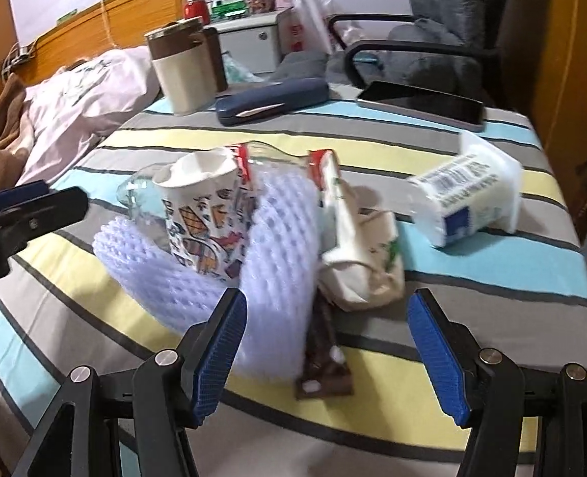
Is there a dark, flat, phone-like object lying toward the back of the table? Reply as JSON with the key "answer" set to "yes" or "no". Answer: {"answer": "yes"}
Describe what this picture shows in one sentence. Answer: Black gripper fingers with blue pads reach over a striped tabletop holding a pile of assorted items, including a fuzzy lavender object and a patterned white cylinder, with a white carton off to the right.
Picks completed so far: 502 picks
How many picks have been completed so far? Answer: So far, 502 picks have been completed.
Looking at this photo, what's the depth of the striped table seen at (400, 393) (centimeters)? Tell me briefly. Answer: Maybe 13.3 cm.
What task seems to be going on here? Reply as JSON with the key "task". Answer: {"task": "picking up items from a pile on a table with a gripper"}
